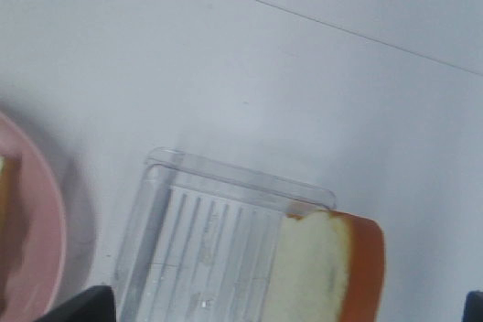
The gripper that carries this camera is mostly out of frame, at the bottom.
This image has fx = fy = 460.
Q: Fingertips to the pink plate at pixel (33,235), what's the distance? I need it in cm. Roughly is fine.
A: About 26 centimeters.
